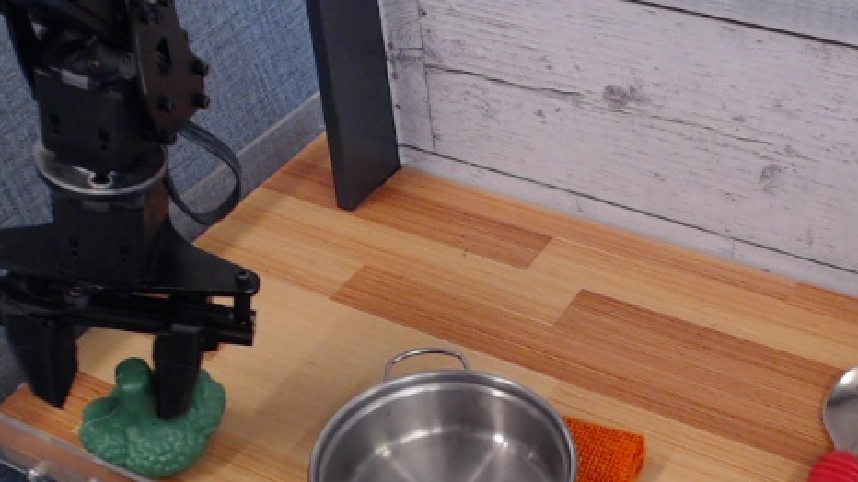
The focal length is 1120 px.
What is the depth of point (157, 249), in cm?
40.9
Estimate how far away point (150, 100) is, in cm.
34.1
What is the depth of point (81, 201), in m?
0.367
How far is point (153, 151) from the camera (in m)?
0.374
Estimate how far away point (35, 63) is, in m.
0.337
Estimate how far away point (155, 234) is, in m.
0.402
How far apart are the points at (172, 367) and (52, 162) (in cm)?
8.7
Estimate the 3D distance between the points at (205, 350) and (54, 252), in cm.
6.1
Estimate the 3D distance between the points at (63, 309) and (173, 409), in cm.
5.5
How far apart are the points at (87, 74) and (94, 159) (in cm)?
2.8
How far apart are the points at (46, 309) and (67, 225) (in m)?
0.043
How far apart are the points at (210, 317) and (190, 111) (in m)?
0.078
